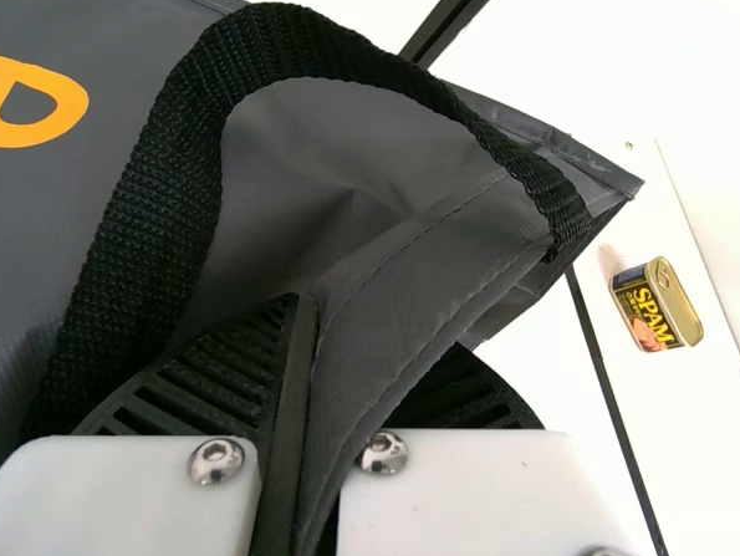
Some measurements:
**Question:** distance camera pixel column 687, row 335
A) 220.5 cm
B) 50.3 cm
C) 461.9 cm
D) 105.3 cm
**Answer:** B

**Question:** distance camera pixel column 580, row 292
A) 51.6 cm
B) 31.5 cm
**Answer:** A

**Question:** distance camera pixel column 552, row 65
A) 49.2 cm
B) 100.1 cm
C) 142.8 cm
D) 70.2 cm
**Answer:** A

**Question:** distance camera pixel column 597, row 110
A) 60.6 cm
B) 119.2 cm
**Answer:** A

